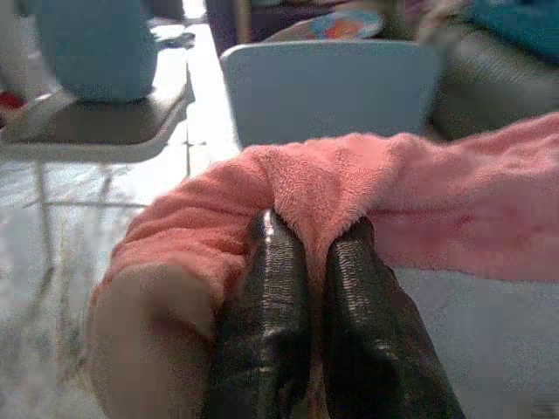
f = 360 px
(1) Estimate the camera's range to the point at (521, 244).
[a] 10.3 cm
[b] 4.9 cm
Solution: [a] 10.3 cm
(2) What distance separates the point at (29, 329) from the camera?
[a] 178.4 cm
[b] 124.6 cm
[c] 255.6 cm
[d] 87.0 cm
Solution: [d] 87.0 cm
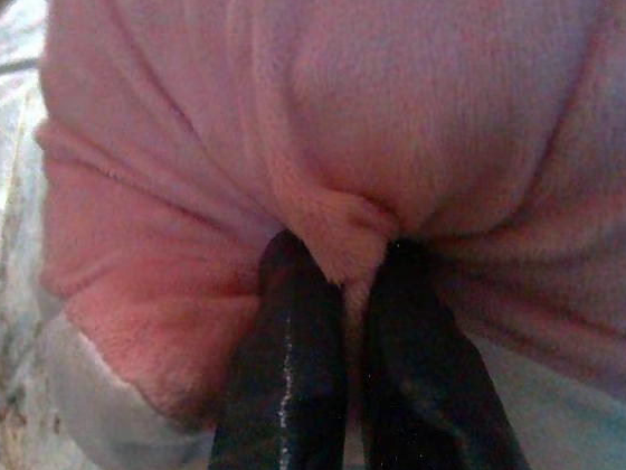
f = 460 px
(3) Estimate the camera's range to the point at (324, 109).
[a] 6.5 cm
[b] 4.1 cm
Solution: [a] 6.5 cm
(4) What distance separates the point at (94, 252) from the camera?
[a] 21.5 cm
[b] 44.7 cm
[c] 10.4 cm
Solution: [c] 10.4 cm
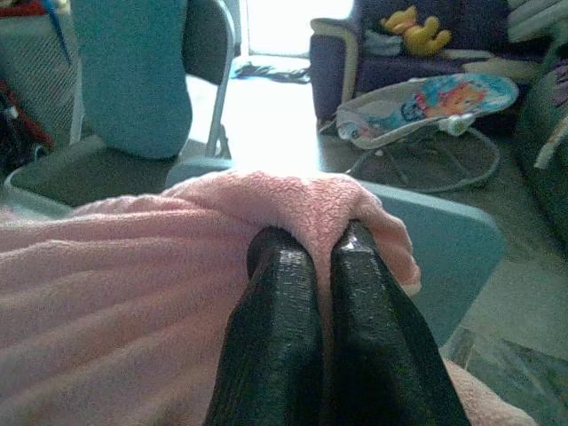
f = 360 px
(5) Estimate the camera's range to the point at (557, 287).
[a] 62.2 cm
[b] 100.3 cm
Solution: [b] 100.3 cm
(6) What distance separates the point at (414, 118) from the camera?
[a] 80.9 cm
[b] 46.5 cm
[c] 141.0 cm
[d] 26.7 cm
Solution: [c] 141.0 cm
